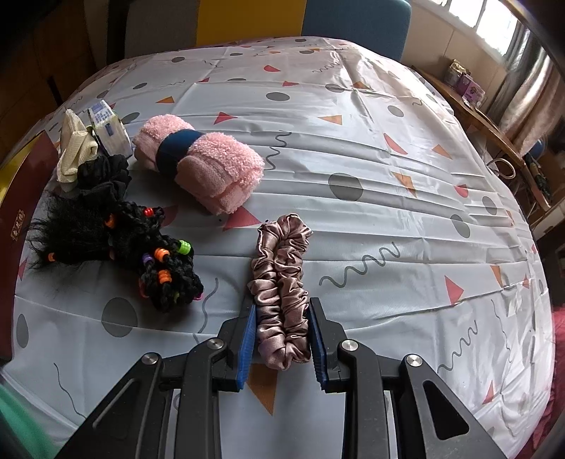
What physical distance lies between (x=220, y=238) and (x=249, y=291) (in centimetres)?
4.0

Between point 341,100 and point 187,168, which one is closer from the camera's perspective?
point 187,168

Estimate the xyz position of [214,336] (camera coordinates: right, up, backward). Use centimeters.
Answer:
(-3.7, -5.0, -11.1)

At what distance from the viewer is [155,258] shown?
0.100 meters

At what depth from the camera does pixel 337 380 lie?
65 mm

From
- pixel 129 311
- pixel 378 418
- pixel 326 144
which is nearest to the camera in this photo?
pixel 378 418

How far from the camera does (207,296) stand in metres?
0.121

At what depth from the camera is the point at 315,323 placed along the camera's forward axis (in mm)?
96

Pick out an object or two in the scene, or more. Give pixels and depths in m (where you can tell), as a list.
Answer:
- cream cloth (76, 148)
- black scrunchie (102, 169): 0.115 m
- black beaded hairpiece (117, 233): 0.102 m
- pink satin scrunchie (283, 275): 0.117 m
- tissue pack (108, 127)
- navy band (177, 150)

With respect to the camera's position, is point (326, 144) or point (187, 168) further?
point (326, 144)

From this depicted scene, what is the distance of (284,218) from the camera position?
130mm

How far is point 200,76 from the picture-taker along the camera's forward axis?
0.899ft

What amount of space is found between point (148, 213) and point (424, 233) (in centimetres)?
21.0

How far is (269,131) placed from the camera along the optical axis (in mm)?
193

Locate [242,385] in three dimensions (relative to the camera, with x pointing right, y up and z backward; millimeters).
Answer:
(-14, -50, -66)

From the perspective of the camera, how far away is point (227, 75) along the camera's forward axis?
27.0 cm

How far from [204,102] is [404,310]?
30.0cm

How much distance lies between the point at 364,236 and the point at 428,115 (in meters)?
0.278
